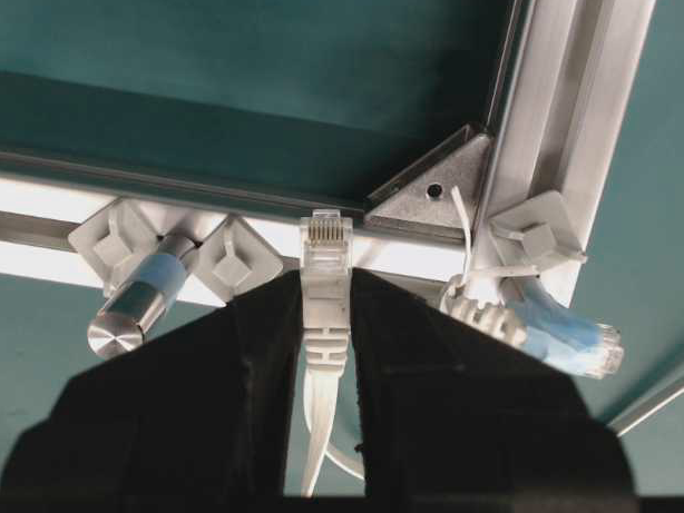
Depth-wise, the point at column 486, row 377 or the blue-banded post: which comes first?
point at column 486, row 377
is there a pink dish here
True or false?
false
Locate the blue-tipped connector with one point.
column 565, row 336
